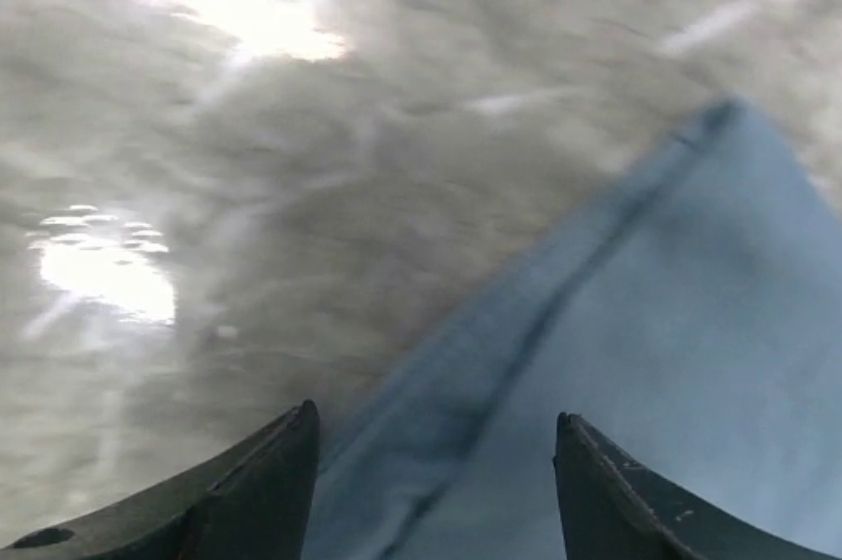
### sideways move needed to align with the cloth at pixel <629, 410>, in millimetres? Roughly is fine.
50 to the right

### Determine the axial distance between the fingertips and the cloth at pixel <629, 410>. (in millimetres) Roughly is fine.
16

